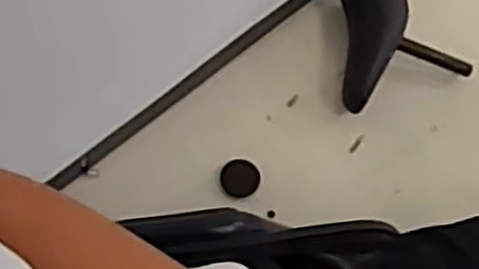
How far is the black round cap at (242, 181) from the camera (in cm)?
117.7
